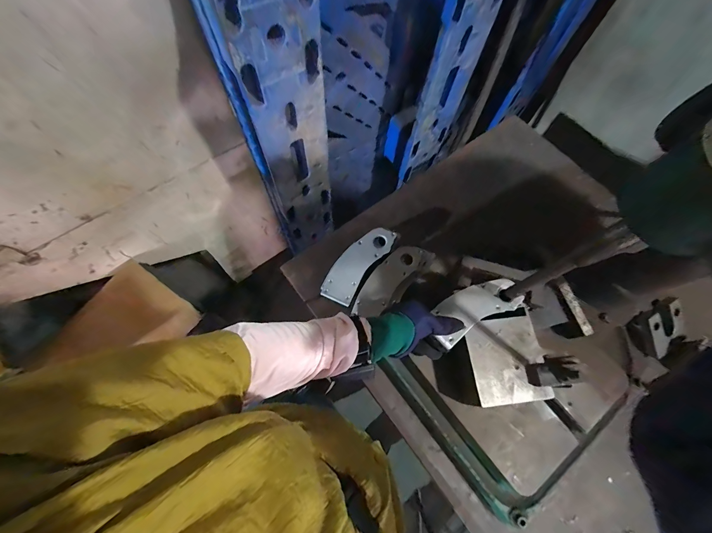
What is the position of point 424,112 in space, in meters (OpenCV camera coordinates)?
(0.173, -0.390, 0.760)

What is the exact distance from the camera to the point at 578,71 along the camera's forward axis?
3.425 feet

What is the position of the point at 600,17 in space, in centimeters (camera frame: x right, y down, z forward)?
(74.7, -76.1, 91.7)

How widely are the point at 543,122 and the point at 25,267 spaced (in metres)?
1.68

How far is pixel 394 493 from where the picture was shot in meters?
0.38

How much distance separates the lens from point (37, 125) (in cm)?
46.9

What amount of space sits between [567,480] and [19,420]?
2.494 feet

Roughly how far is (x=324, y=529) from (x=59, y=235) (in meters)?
0.78

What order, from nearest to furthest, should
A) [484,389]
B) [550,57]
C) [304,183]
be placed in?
1. [484,389]
2. [304,183]
3. [550,57]

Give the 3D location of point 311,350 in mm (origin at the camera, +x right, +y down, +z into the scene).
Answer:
(-56, 107, 384)

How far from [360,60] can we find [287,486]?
786mm

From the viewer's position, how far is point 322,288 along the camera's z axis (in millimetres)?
583

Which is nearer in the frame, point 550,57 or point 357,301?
point 357,301

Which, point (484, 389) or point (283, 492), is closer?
point (283, 492)

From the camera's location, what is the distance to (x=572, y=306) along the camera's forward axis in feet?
1.76

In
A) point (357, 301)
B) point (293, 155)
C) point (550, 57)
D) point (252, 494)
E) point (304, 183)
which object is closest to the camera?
point (252, 494)

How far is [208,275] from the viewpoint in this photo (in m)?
1.56

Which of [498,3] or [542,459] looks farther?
[498,3]

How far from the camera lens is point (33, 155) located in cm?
50.1

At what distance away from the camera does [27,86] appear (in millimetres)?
412

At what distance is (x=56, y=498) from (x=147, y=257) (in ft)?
2.76

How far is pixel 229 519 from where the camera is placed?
17.4 centimetres

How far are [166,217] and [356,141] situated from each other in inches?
22.47
